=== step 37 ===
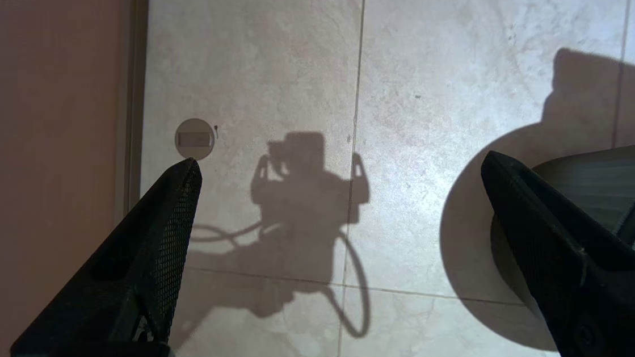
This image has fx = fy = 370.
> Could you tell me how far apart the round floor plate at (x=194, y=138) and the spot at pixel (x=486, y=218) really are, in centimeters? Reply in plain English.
About 40 cm apart.
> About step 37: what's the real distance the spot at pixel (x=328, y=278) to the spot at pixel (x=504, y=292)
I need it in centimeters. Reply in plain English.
Straight line: 22 cm.
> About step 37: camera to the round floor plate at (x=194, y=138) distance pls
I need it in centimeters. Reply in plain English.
Depth: 51 cm.
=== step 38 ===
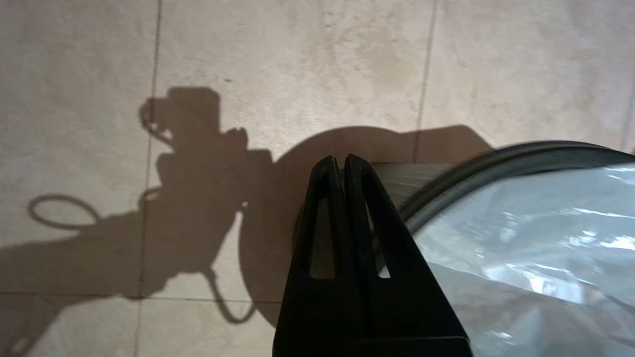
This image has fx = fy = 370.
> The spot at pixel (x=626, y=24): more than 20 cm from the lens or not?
Yes
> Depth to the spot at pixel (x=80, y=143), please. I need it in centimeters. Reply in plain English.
About 38 cm from the camera.
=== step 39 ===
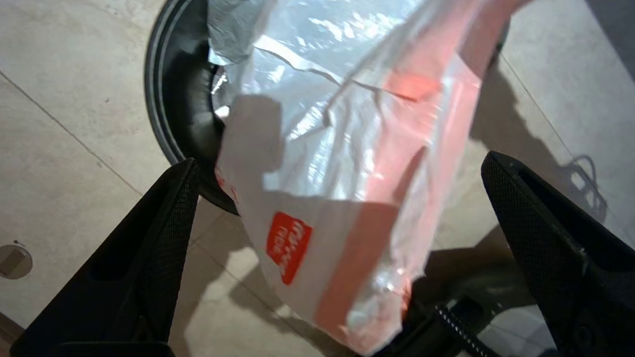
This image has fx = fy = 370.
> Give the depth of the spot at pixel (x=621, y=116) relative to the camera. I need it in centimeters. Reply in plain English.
About 69 cm.
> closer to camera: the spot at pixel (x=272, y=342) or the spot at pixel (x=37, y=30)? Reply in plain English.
the spot at pixel (x=37, y=30)
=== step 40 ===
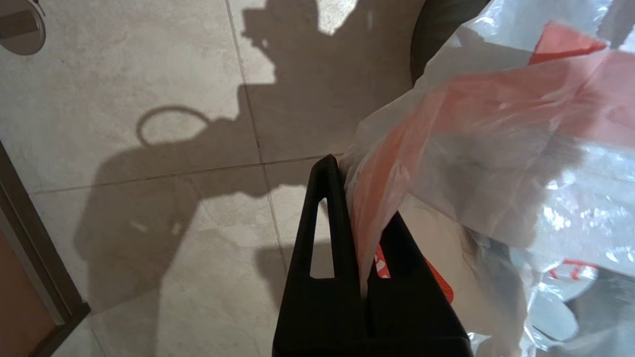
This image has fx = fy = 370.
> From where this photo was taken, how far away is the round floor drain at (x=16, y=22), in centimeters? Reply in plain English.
About 37 cm from the camera.
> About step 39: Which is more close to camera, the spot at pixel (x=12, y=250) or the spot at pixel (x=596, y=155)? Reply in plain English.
Going with the spot at pixel (x=12, y=250).
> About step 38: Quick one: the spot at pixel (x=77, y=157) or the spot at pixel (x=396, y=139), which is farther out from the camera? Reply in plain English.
the spot at pixel (x=396, y=139)
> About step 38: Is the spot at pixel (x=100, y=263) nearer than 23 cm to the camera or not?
No
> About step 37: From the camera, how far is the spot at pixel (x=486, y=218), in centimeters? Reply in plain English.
Roughly 46 cm.
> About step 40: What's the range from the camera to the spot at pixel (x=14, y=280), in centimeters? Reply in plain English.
Roughly 42 cm.
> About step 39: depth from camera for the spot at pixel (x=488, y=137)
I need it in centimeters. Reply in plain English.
Around 69 cm.
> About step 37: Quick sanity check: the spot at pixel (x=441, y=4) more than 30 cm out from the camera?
Yes
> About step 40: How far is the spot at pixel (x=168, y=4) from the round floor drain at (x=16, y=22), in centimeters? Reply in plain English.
Straight line: 16 cm.
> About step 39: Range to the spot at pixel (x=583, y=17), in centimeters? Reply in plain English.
The spot at pixel (x=583, y=17) sits about 65 cm away.
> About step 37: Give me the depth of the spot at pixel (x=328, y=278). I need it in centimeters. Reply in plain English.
Estimated at 49 cm.
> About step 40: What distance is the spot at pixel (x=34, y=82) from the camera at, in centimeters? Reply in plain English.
Its depth is about 39 cm.
